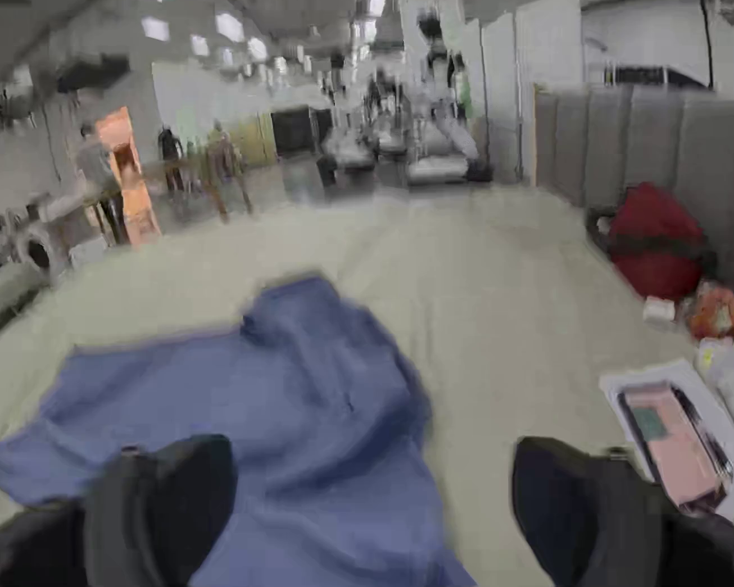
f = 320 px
Query: Depth-wise, the point at (117, 122) or the point at (436, 45): which comes first?
Result: point at (436, 45)
Query: Depth-wise, the point at (426, 546) or the point at (541, 78): which comes first?
Result: point at (426, 546)
Query: Depth-wise, the point at (285, 231) or the point at (194, 355): which comes first?
Result: point at (194, 355)
